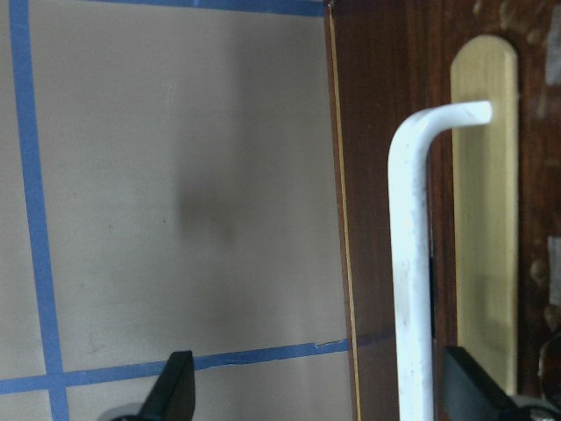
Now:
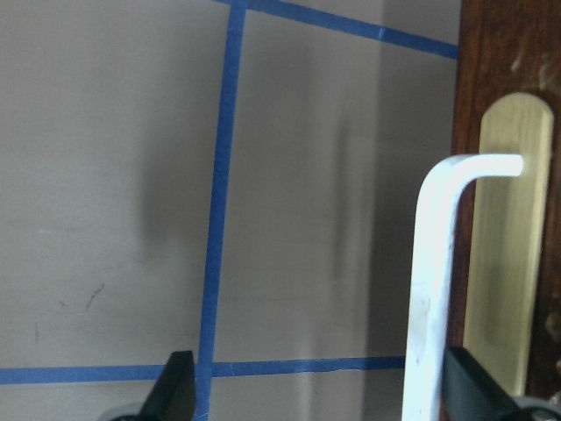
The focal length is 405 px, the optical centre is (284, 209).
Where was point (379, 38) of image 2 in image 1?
[196, 5]
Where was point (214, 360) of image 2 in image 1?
[64, 369]
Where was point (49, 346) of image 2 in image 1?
out of view
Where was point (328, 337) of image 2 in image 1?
[191, 334]
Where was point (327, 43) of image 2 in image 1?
[132, 20]
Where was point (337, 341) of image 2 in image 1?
[203, 338]
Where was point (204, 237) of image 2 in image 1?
[26, 246]
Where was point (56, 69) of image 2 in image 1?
out of view
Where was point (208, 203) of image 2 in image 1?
[23, 211]
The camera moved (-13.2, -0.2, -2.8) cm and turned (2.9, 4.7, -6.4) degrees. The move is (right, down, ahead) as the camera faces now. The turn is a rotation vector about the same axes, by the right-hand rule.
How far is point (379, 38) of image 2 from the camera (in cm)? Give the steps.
In image 1: (196, 5)
Lens distortion: small
Corrected for the turn = (196, 5) rotated by (-2.9, -4.7, 6.4) degrees = (185, 16)
Parallax in x = 185 - 379 = -194 px
Pixels from centre = 185 - 284 = -99 px
Depth = (focal length · move right - pixels from centre · move ahead) / parallax = (405 · (-13.2) - (-99) · (-2.8)) / (-194) = (-5346 - 277.2) / (-194) = -5623.2 / (-194) = 29.0 cm
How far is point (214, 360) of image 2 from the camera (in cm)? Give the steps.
In image 1: (64, 369)
Lens distortion: small
Corrected for the turn = (64, 369) rotated by (-2.9, -4.7, 6.4) degrees = (-6, 373)
Parallax in x = -6 - 214 = -220 px
Pixels from centre = -6 - 284 = -290 px
Depth = (focal length · move right - pixels from centre · move ahead) / parallax = (405 · (-13.2) - (-290) · (-2.8)) / (-220) = (-5346 - 812) / (-220) = -6158 / (-220) = 28.0 cm
